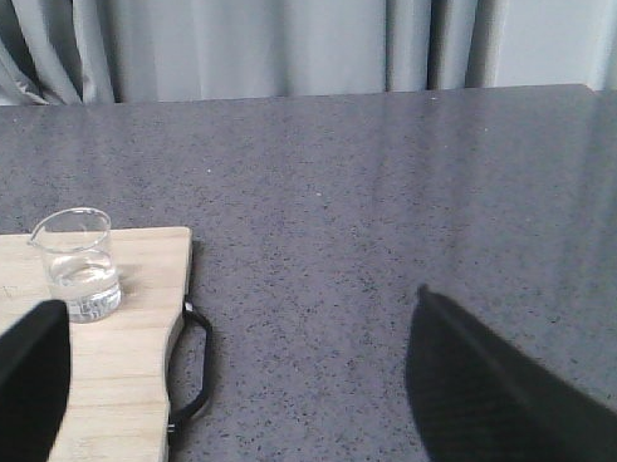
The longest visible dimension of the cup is 7.5 centimetres.
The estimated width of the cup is 4.2 centimetres.
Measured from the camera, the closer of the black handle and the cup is the black handle.
